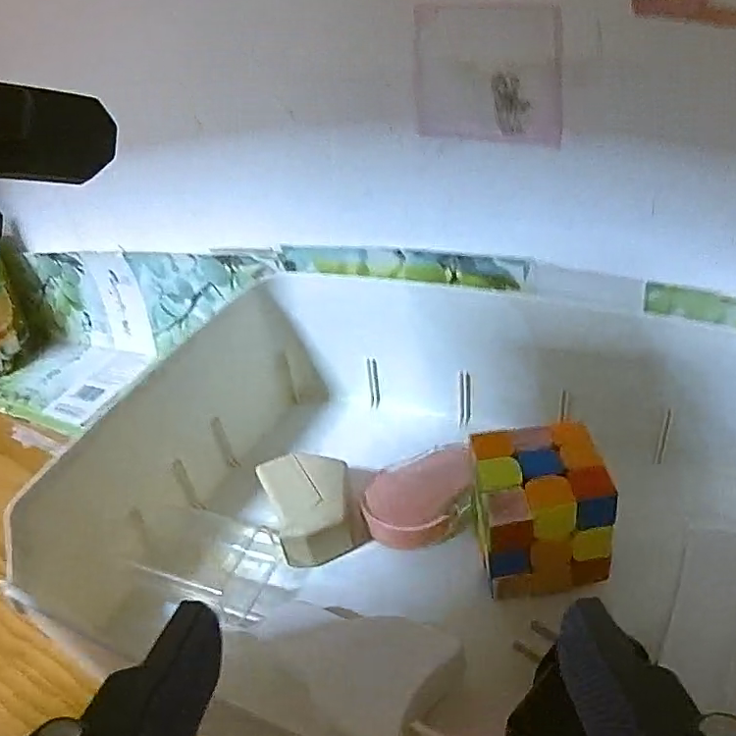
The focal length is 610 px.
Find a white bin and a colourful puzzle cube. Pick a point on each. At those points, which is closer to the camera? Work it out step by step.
White bin: at (708, 424), depth ≈ 29.1 cm
Colourful puzzle cube: at (544, 486), depth ≈ 23.8 cm
Comparison: 23.8 < 29.1
Answer: colourful puzzle cube
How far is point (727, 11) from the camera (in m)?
0.17
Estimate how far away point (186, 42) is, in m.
0.28
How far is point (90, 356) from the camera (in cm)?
49.1
